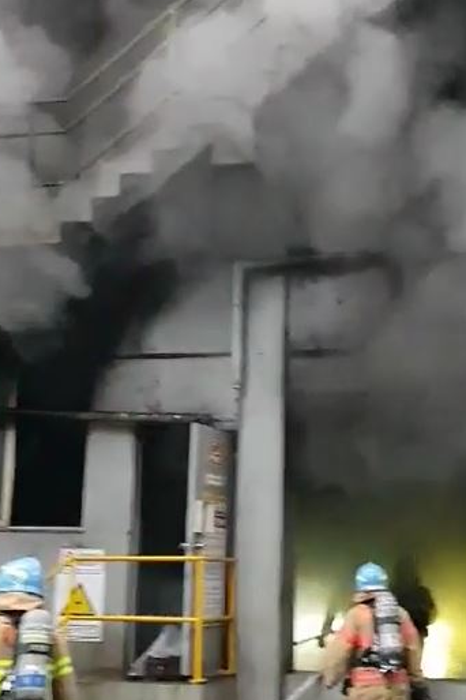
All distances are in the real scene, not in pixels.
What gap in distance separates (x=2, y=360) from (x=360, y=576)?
3.28 meters

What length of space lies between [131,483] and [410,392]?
210cm

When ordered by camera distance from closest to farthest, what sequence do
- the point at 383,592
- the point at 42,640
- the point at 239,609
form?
1. the point at 42,640
2. the point at 383,592
3. the point at 239,609

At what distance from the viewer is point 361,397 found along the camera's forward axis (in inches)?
343

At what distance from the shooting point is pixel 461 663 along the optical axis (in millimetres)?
9804

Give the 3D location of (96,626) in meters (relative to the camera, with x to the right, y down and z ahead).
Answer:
(-0.84, 1.70, 7.41)

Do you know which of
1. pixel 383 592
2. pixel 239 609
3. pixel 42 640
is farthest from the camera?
pixel 239 609

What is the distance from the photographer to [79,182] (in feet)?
24.0

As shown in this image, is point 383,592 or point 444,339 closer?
point 383,592

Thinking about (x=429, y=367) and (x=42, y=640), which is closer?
(x=42, y=640)

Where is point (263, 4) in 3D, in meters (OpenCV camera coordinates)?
(0.19, -2.19, 7.44)

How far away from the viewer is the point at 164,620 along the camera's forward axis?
22.3 ft

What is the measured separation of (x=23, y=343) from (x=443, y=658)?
4.30 meters

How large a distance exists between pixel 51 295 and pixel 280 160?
1810mm

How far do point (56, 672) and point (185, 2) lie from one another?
16.3 ft

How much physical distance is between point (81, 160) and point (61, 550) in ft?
8.96

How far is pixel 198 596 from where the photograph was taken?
713 centimetres

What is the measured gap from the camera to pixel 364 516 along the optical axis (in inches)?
386

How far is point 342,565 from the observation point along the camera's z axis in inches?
393

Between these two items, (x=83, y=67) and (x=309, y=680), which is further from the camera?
(x=83, y=67)

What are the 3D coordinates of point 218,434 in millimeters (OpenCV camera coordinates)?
(-95, 561, 7945)

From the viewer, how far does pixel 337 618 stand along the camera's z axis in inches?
382

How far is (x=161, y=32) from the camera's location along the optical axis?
843 centimetres
